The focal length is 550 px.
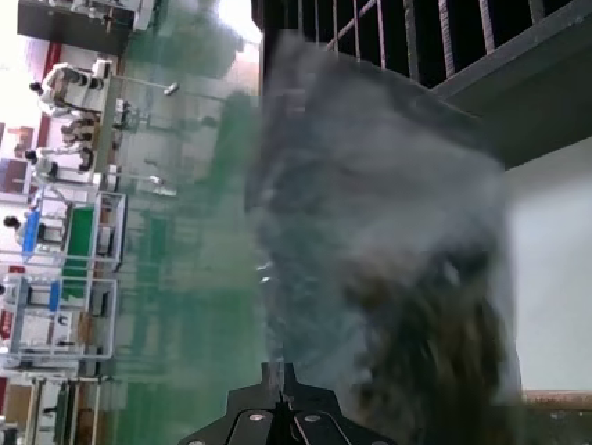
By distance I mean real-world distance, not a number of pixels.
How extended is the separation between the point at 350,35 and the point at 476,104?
231 mm

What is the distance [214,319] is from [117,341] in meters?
3.142

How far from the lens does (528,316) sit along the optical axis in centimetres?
47.3

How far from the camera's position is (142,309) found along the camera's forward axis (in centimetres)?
527.7

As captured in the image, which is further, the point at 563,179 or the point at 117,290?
the point at 117,290

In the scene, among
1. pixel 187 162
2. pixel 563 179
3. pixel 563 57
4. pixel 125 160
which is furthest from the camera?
pixel 125 160

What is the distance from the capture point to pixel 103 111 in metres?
4.430

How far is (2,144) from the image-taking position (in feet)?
23.983

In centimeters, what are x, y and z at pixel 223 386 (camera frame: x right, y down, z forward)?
(-41.6, 93.3, 316.4)

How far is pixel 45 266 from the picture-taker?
21.085 feet

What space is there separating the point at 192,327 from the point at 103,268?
312.4 cm

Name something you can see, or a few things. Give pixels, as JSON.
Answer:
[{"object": "bag", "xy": [386, 228]}]

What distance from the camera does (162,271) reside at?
4.775m

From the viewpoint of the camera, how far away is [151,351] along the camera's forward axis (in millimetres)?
4728

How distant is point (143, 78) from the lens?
6.759 m

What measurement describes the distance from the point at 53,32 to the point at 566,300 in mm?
8469

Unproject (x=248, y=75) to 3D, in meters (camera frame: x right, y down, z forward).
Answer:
(-0.307, -0.954, 3.469)

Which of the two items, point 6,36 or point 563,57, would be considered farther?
point 6,36
